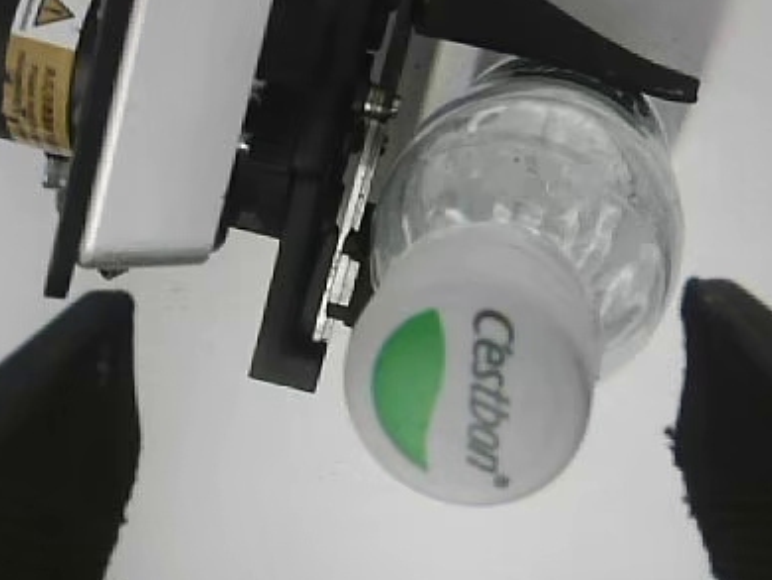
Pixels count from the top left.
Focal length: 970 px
Q: Mirror this picture across its horizontal midline: is the bottle near (547, 293) now left or right of centre?
A: right
Q: Stitching this image onto the right end of a panorama, would the bottle near (547, 293) sit nearer the stitch line than the far edge?
A: no
